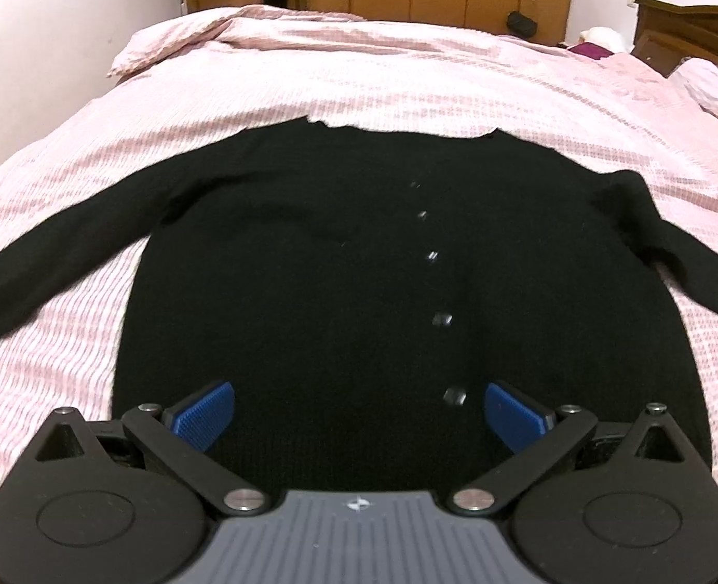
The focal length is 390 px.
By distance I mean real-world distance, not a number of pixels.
For the log: distance between the point at (237,538) and the point at (493,25)?

around 120.7 inches

For the log: distance between the point at (532,450) and the point at (391,17)?

around 114.7 inches

For the log: distance between the point at (178,450) and the point at (618,479)?

around 3.6 inches

